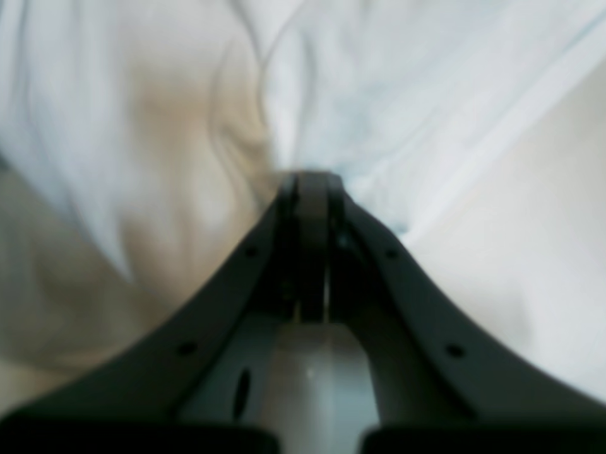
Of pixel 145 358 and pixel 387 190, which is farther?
pixel 387 190

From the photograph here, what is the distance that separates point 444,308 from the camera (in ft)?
0.216

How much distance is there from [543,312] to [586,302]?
13mm

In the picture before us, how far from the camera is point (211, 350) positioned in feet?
0.191

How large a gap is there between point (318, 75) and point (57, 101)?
0.378 feet

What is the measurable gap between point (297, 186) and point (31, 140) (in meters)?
0.127

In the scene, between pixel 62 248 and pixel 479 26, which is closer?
pixel 479 26

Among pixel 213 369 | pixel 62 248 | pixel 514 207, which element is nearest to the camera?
pixel 213 369

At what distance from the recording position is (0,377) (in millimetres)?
169

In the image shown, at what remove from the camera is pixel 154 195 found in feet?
0.452

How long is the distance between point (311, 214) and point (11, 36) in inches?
6.54

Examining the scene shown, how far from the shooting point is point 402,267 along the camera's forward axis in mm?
77

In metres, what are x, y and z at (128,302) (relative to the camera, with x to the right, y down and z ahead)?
(-0.074, 0.032, 0.151)

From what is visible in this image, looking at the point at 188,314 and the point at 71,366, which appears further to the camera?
the point at 71,366

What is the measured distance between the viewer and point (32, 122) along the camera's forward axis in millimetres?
155

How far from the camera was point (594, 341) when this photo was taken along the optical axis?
108 millimetres

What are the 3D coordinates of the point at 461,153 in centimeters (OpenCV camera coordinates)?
(5.4, -2.5, 11.6)

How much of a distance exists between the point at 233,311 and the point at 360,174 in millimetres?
70

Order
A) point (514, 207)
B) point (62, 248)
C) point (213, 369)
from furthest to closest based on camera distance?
point (62, 248)
point (514, 207)
point (213, 369)

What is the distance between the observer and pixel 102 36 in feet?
0.487

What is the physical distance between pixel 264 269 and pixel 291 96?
0.072 m

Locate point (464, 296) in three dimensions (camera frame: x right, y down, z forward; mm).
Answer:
(56, 24, 118)

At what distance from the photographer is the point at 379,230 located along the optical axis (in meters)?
0.089
